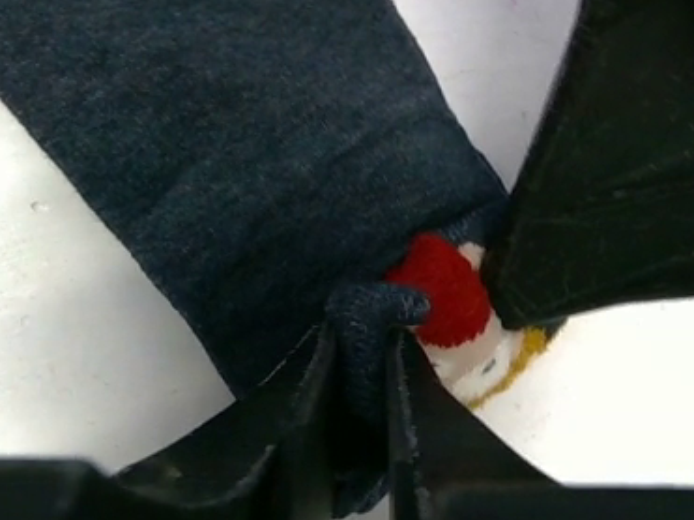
Query: From where this photo was taken, how far away is the dark navy socks at (173, 45), in centimeters?
Result: I'd say 15.0 centimetres.
Query: From where this photo was taken, how far away is the surface at (429, 476), in centimeters?
Result: I'd say 7.6 centimetres.
Query: From where this photo was taken, how far away is the surface at (133, 130), in centimeters?
Result: I'd say 14.7 centimetres.
Query: From where this photo was taken, how far away is the surface at (448, 25), in centimeters?
Result: I'd say 17.9 centimetres.
Query: From where this photo was taken, how far away is the surface at (672, 373), in centimeters?
Result: I'd say 20.8 centimetres.
Query: From where this photo was taken, how far away is the surface at (186, 419), in centimeters?
Result: I'd say 15.3 centimetres.
